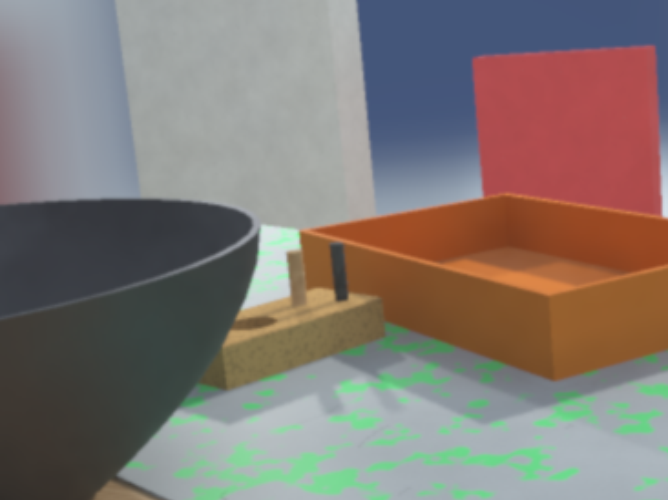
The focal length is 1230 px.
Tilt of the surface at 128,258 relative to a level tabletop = 63°
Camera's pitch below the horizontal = 11°
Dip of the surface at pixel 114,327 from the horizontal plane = 78°
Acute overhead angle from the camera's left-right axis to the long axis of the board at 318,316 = 41°
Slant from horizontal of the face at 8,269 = 60°
